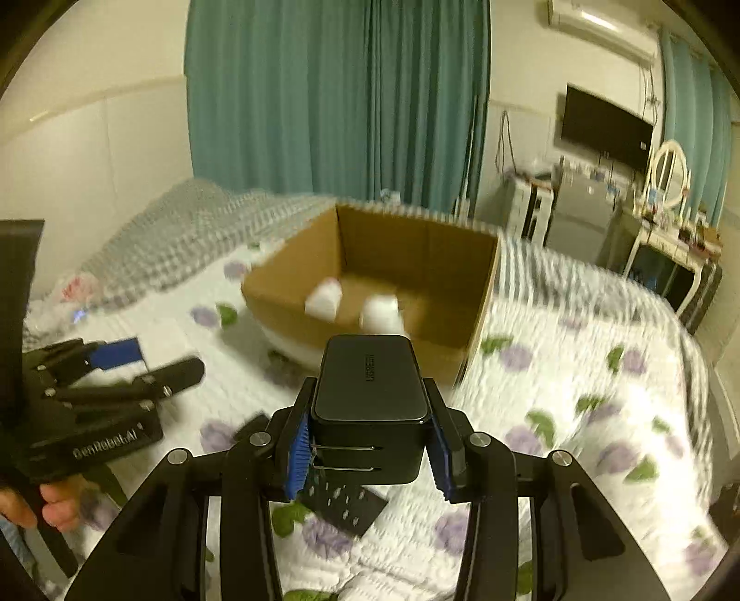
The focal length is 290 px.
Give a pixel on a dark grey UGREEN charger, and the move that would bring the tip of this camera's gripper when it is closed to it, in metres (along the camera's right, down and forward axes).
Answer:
[368, 384], offset (-0.002, -0.010, -0.024)

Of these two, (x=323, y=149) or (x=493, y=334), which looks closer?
(x=493, y=334)

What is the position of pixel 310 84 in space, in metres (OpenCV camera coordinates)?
(-0.347, -1.337, 1.273)

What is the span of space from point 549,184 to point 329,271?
168.4 cm

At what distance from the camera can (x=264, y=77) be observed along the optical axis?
0.97m

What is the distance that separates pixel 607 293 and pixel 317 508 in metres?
0.58

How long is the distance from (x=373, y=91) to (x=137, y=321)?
88.28 inches

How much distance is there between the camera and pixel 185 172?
846 millimetres

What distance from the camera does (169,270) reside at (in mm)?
437

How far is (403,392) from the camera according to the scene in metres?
0.10

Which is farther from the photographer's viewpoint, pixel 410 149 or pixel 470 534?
pixel 410 149

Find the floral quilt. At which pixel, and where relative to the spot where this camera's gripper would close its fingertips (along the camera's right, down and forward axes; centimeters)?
(578,393), offset (25.7, 6.4, 14.7)

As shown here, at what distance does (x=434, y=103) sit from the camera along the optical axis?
5.357ft

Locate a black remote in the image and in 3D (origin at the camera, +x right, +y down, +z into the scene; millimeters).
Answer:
[345,502], at (-21, 160, 204)

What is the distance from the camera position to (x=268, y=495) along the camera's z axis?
0.06 meters

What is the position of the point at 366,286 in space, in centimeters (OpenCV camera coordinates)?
(-0.4, -3.8, 41.9)

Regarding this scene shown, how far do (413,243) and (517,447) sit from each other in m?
0.28

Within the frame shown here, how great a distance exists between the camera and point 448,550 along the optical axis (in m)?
0.17

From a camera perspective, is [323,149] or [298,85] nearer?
[298,85]

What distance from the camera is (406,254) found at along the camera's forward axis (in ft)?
1.26
